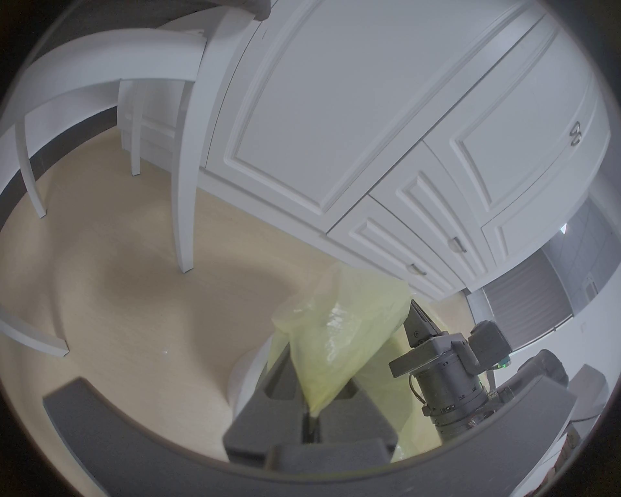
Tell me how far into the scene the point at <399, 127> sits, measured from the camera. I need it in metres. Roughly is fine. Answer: 0.27 metres or so.
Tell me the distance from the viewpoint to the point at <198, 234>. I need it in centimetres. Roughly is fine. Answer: About 38 centimetres from the camera.
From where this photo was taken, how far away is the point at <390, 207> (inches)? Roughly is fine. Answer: The depth is 16 inches.
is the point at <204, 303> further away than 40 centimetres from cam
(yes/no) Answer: no
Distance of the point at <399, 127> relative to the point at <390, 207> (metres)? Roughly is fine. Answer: Somewhere around 0.20 metres.
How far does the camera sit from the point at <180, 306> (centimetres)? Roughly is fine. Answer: Around 27 centimetres.
